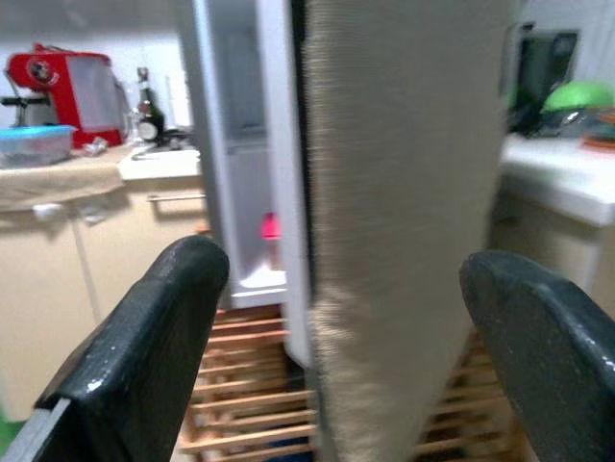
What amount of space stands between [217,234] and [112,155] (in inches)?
25.14

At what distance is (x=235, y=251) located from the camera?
553mm

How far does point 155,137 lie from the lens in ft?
4.054

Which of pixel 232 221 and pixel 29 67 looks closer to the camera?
pixel 232 221

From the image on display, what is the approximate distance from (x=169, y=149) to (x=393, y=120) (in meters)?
0.872

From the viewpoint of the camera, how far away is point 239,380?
0.809 metres

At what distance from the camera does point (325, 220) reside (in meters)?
0.229

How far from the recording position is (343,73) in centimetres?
20.6

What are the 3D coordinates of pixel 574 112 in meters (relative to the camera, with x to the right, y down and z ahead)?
(0.644, -0.288, 0.943)

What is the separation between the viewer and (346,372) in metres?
0.258

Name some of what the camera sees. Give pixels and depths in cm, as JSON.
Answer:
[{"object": "red coffee machine", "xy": [58, 81], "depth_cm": 106.4}]

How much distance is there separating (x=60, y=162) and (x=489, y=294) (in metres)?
1.080

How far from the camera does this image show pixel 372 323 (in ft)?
0.847

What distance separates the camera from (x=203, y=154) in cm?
48.7

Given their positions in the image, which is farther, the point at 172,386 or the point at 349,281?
the point at 349,281

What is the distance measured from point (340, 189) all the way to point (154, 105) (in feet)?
3.991

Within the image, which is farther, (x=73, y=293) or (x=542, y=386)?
(x=73, y=293)

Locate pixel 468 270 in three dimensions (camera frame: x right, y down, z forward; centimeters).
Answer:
(4.1, 1.0, 10.0)
